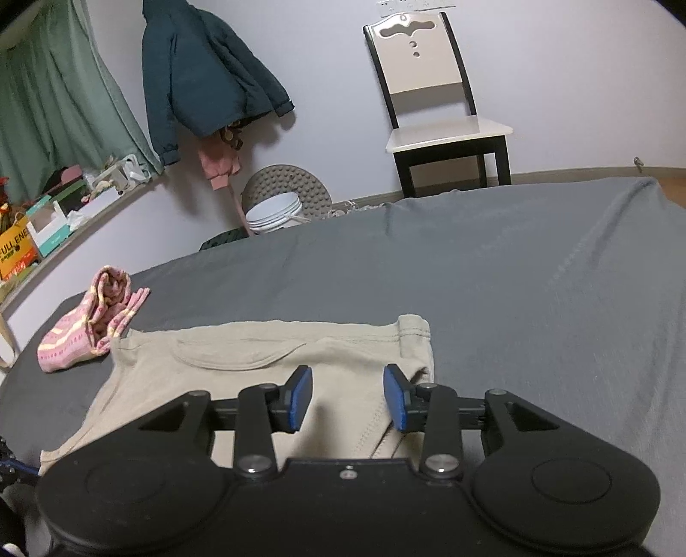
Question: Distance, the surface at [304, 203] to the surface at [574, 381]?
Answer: roughly 157.3 cm

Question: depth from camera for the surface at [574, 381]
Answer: The depth is 18.0 cm.

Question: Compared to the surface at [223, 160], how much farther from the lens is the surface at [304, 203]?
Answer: The surface at [304, 203] sits 33.7 cm further back.

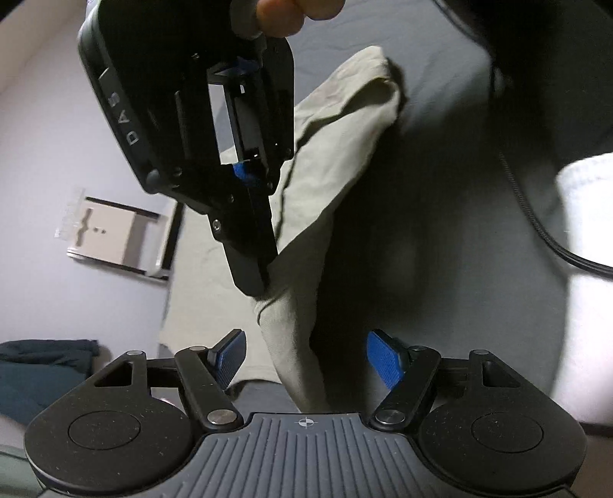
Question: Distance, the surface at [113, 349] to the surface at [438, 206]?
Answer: roughly 172.7 cm

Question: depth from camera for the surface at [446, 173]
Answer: The depth is 15.9 cm.

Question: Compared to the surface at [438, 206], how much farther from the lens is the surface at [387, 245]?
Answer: The surface at [387, 245] sits 2.5 cm further back.

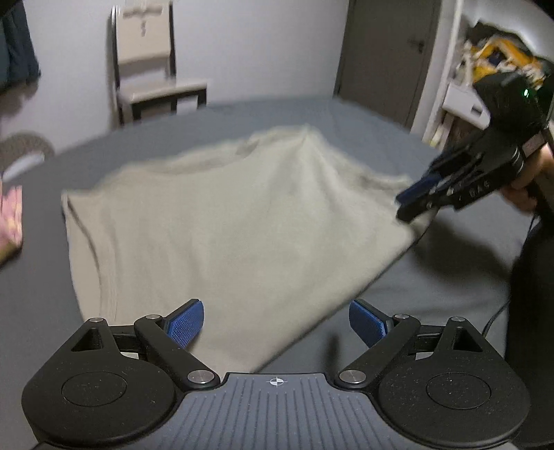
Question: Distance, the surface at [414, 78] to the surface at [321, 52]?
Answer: roughly 89.4 cm

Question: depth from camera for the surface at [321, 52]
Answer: The depth is 194.1 cm.

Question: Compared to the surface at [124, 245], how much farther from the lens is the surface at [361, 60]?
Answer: The surface at [361, 60] sits 179.8 cm further back.

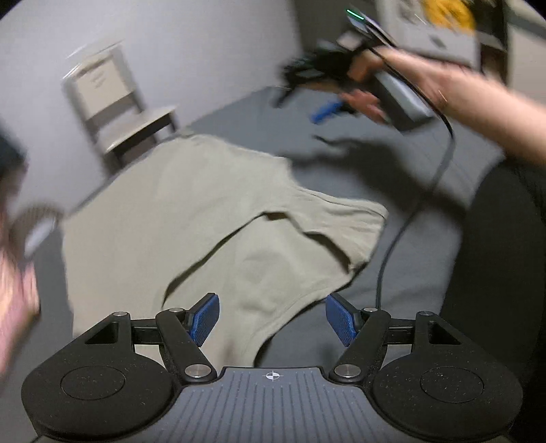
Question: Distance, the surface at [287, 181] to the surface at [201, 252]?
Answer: roughly 15.6 cm

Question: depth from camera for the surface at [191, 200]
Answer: The depth is 36.4 cm.

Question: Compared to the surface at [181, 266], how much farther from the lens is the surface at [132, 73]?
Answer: The surface at [132, 73] sits 90.7 cm further back.

